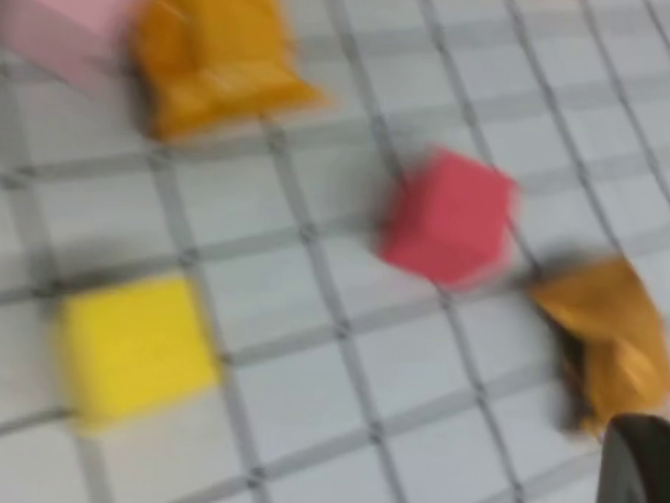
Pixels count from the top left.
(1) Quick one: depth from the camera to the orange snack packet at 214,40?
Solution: Approximately 12.2 inches.
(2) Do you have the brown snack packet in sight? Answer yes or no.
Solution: Yes.
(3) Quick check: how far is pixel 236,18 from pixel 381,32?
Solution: I get 3.5 inches.
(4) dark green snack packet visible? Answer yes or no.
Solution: No.
